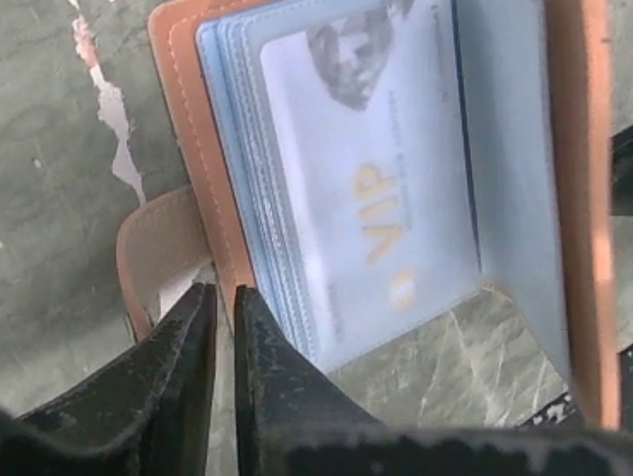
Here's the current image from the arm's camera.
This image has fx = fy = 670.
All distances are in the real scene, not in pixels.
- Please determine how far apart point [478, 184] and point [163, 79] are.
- ~8.6 centimetres
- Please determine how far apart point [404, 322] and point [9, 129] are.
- ~11.4 centimetres
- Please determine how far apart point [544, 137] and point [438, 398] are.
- ~12.8 centimetres
